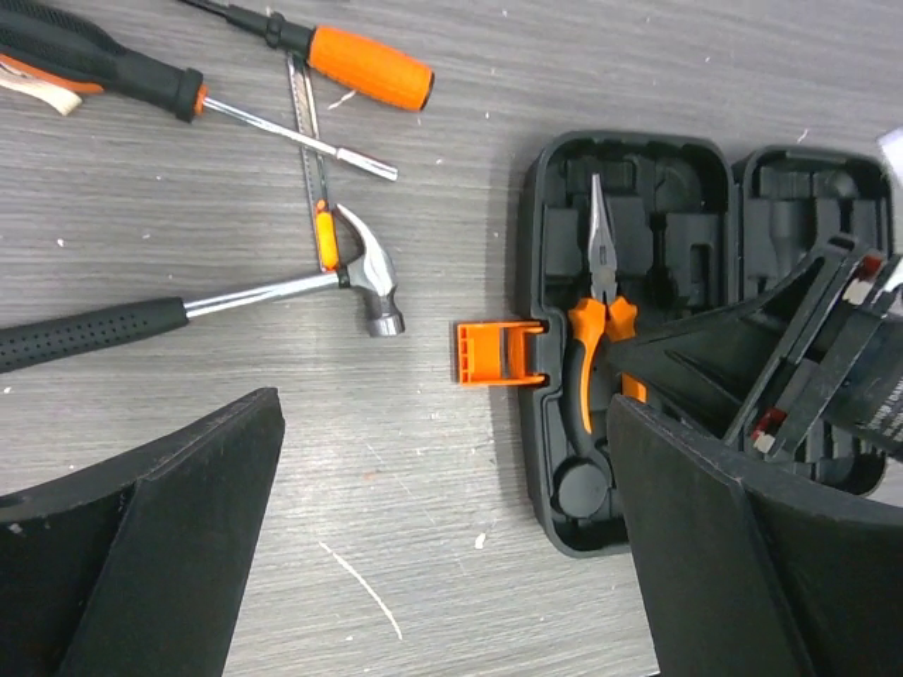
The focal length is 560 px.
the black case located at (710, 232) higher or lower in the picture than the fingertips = higher
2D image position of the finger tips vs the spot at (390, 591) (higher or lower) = higher
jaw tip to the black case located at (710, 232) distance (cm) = 27.7
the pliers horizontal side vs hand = right
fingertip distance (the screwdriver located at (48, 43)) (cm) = 23.3
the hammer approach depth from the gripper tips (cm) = 7.5
